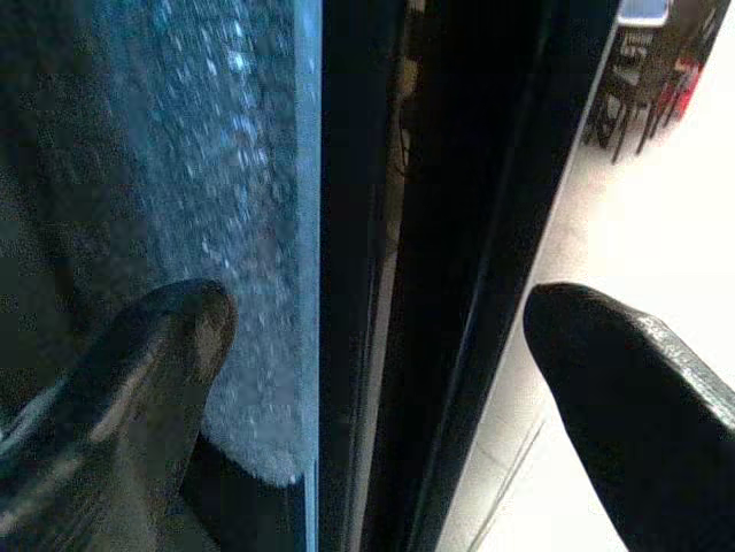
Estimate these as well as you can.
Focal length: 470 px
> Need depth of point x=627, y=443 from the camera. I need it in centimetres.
7.3 cm
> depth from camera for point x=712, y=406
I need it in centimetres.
5.9 cm
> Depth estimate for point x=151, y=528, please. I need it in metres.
0.066 m
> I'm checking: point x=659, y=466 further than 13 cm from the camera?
no
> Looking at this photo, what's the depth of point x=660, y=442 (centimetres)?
6.6 cm
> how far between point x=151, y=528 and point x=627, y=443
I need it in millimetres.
73 mm
